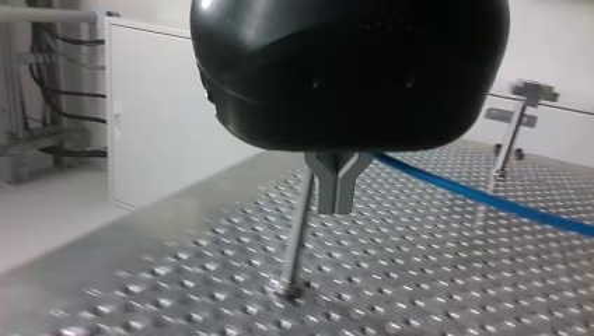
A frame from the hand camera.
Q: The surface at x=76, y=151 — depth?
A) 1.9m
B) 4.0m
C) 0.9m
A: A) 1.9m
Q: Estimate depth: the surface at x=69, y=296.
A) 0.2m
B) 0.4m
C) 0.7m
A: A) 0.2m
Q: From the camera's point of view, which is nearer: the surface at x=160, y=28 or the surface at x=90, y=70?
A) the surface at x=90, y=70
B) the surface at x=160, y=28
A: B) the surface at x=160, y=28
Q: distance from camera to the surface at x=79, y=46?
A) 1.8m
B) 3.1m
A: A) 1.8m
Q: Need depth of the surface at x=203, y=111 from the camera.
A) 2.5m
B) 0.8m
C) 1.4m
A: C) 1.4m
Q: Guess how far the surface at x=139, y=175 is from the lens.
A) 1.6m
B) 0.8m
A: A) 1.6m
